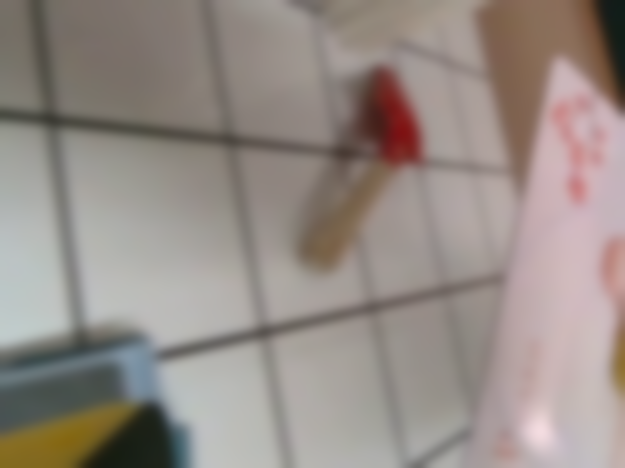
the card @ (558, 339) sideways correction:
right 2.4 cm
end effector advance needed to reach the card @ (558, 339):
2.9 cm
